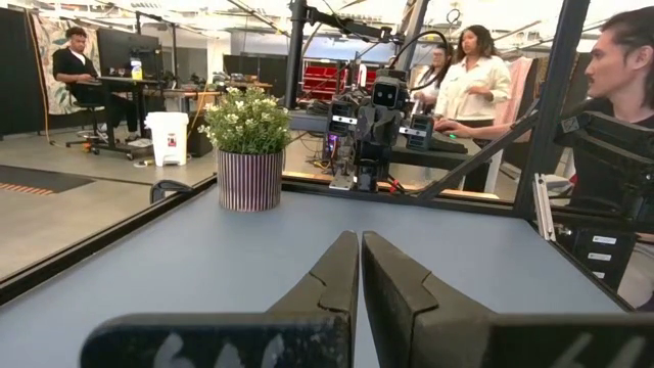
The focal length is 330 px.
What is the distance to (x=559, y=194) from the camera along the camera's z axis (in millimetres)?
811

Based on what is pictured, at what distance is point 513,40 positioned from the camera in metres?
4.12

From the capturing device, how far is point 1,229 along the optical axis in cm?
223.9

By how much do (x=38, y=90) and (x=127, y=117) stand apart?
1.26 metres

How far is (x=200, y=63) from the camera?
472.2 centimetres

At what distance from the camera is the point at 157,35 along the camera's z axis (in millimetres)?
4623

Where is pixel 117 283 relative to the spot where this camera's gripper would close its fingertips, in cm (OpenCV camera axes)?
(-27.2, 10.0, 29.4)

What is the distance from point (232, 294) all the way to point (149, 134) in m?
4.63

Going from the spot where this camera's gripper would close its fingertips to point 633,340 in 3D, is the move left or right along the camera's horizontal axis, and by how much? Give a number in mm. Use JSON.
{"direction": "right", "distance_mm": 23}

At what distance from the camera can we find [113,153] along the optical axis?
427.6 centimetres

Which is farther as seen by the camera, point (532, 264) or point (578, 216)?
point (578, 216)

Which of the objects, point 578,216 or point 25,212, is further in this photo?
point 25,212

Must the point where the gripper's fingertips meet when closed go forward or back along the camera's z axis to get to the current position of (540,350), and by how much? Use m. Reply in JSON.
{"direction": "back", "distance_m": 0.074}

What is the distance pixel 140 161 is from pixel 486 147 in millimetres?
4216

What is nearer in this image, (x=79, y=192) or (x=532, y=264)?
(x=532, y=264)

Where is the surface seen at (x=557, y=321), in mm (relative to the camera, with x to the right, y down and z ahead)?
(24, 14, 35)

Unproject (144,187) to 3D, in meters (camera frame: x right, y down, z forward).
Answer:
(-1.798, 0.004, 3.192)

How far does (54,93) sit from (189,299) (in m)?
5.40

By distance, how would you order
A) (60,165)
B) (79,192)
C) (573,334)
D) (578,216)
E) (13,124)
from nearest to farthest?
(573,334), (578,216), (79,192), (60,165), (13,124)

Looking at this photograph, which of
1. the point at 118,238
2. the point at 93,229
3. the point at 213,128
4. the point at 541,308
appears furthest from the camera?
the point at 93,229

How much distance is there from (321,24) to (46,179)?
3.40 metres

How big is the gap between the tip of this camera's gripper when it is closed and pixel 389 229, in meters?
0.53

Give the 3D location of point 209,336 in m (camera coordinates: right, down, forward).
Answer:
(-0.013, 0.016, 0.036)

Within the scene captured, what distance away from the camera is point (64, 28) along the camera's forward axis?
4.19m

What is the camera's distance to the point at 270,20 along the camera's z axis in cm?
450.6

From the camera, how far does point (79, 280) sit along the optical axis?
40.4 centimetres

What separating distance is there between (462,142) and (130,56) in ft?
13.35
